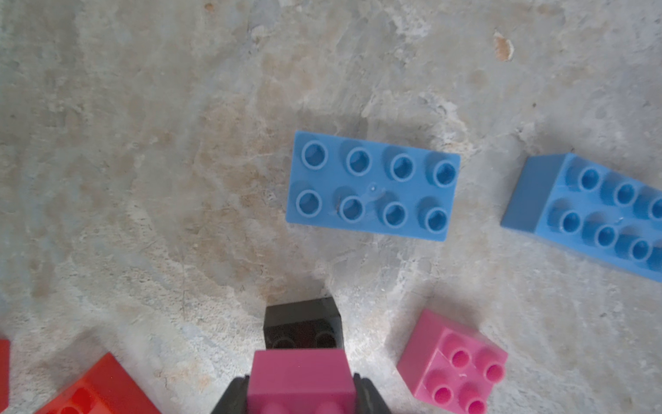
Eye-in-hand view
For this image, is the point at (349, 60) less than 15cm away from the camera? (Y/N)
Y
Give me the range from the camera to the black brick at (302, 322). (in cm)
Roughly 11.0cm.
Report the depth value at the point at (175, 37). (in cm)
The point at (175, 37) sits about 10.4cm away.
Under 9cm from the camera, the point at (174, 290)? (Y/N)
N
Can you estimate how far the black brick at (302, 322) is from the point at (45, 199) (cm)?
Approximately 10.8cm.
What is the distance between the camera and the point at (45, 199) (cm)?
Looks like 10.2cm.
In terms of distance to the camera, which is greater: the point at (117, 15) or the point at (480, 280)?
The farther one is the point at (480, 280).
